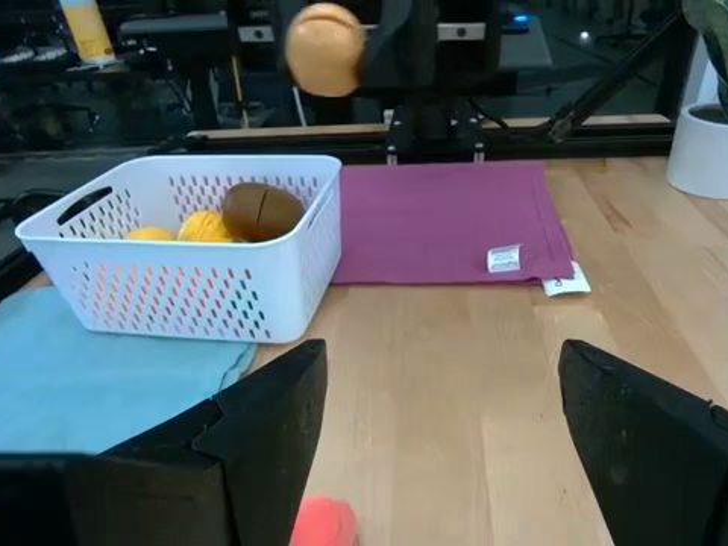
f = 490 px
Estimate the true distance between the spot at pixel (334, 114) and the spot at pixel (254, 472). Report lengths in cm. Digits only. 90.7
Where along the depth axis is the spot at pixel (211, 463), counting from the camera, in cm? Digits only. 5.9
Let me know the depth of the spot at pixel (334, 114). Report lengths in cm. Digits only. 91.7
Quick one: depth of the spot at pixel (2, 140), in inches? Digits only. 133.9
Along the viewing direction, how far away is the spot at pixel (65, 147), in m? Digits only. 3.465
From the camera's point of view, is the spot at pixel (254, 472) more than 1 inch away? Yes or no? yes
